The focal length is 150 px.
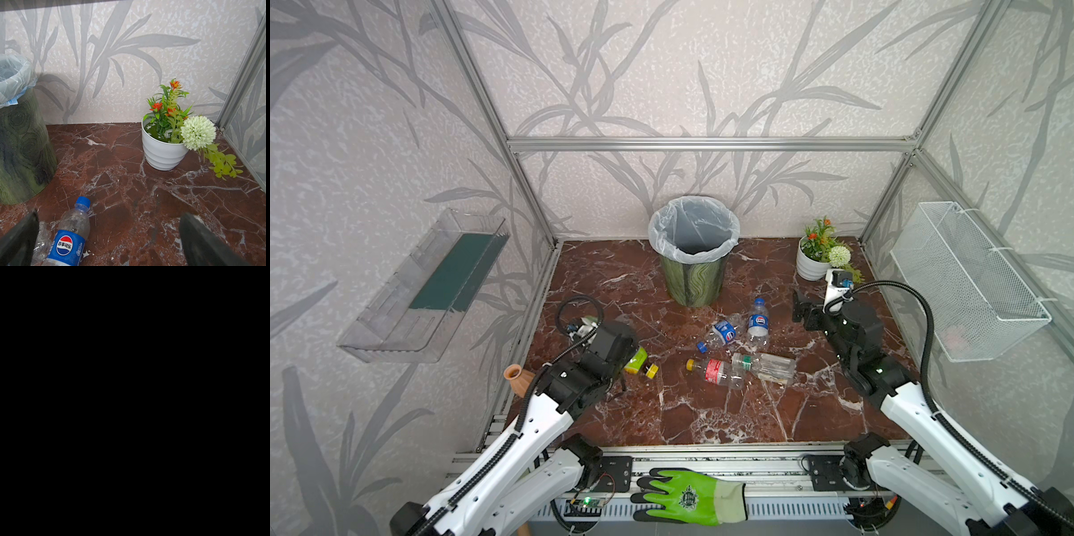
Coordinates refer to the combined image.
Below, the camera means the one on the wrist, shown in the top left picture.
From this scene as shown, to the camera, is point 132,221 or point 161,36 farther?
point 161,36

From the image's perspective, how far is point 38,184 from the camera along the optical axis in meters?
0.342

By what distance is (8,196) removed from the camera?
11.99 inches

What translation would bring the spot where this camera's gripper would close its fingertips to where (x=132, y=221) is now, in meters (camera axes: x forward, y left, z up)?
(0.239, -0.014, -0.129)

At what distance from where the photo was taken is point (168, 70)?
20.04 inches

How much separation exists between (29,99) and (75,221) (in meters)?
0.240

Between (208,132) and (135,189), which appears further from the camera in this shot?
(135,189)

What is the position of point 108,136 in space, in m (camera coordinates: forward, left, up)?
(0.521, 0.092, -0.012)

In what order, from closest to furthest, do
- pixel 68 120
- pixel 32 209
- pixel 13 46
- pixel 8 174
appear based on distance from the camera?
1. pixel 8 174
2. pixel 32 209
3. pixel 13 46
4. pixel 68 120

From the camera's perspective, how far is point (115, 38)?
0.437 meters

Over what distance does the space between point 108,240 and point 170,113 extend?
0.277 meters

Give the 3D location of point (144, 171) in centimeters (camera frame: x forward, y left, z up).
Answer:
(42.7, -2.8, -10.0)

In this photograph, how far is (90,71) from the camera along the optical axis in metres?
0.484

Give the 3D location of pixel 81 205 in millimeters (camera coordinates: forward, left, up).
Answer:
(304, 110, -145)

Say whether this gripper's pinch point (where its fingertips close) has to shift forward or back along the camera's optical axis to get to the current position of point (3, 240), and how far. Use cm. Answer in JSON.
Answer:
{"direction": "back", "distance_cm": 3.3}

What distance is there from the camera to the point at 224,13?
43.3 cm

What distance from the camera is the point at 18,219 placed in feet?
1.003

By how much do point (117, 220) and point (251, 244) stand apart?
0.837 ft

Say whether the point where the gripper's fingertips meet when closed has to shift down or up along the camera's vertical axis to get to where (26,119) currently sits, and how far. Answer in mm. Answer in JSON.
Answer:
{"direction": "up", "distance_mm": 76}

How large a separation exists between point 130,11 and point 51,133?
44.1 centimetres

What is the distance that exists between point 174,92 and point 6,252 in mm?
356

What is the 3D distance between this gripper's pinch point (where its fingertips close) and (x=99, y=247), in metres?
0.259

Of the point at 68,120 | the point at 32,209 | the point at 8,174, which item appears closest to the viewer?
the point at 8,174

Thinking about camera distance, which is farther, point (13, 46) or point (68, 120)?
point (68, 120)

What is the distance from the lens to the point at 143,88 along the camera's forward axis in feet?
1.766

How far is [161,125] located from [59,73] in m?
0.376

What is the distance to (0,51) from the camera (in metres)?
0.416
